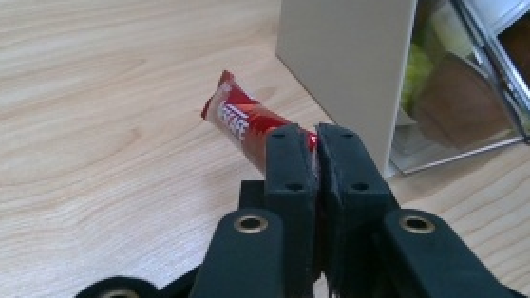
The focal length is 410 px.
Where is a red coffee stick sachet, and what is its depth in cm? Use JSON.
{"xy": [236, 112], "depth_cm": 16.3}
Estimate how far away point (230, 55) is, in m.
0.295
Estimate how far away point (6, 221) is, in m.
0.197
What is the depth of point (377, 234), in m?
0.077
